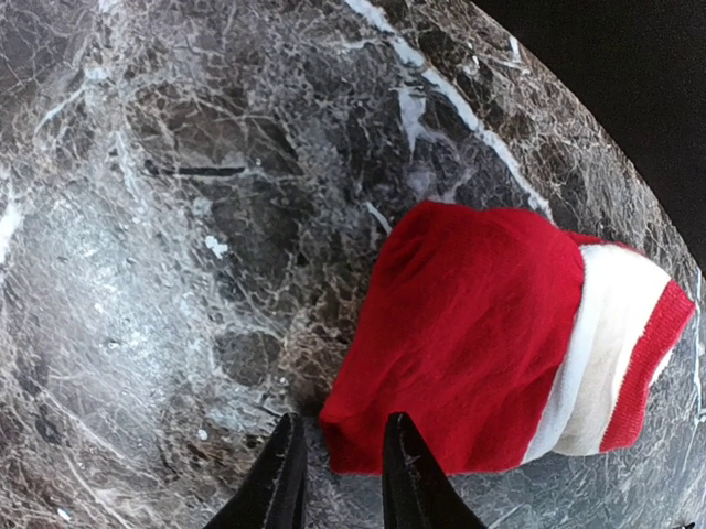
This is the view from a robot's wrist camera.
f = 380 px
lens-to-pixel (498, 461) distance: 3.8 inches
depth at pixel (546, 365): 3.8 inches
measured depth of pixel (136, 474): 3.5 inches
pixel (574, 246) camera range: 3.5 inches
